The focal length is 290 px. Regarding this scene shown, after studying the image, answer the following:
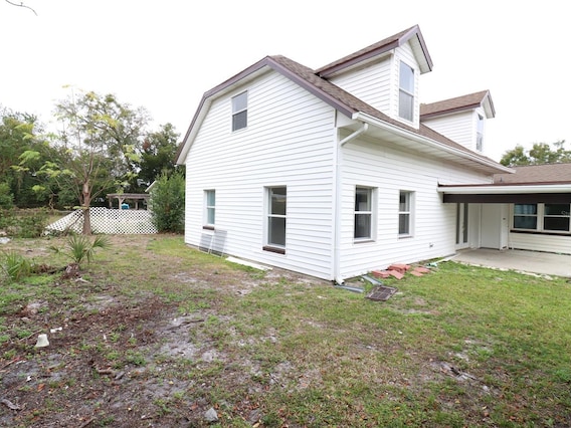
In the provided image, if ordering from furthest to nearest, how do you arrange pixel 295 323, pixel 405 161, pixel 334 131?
pixel 405 161
pixel 334 131
pixel 295 323

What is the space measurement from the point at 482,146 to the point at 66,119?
18.5m

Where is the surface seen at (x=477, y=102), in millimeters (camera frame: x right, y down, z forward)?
(7250, -4222, 11157)

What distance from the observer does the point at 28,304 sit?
13.6ft

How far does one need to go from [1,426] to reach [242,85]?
830 centimetres

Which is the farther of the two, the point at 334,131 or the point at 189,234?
the point at 189,234

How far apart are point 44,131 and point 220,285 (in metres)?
16.7

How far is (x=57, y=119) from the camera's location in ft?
41.8

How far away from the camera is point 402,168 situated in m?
7.67

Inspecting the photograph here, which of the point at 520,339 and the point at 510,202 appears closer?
the point at 520,339

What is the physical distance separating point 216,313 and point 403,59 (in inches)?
303

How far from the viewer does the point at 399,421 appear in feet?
7.06

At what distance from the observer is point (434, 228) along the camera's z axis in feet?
30.0

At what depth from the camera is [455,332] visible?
3809 millimetres

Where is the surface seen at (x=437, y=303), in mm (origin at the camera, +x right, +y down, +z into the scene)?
(2546, 1509, 4906)

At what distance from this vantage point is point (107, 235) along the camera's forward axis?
13748 mm

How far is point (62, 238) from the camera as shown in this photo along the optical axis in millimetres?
11701

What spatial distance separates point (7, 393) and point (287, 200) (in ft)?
18.3

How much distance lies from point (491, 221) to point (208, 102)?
39.2 ft

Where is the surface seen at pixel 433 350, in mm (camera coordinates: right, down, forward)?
(1675, 1545, 3314)

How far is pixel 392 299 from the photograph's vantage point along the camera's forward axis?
506cm

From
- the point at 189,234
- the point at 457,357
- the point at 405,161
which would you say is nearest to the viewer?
the point at 457,357
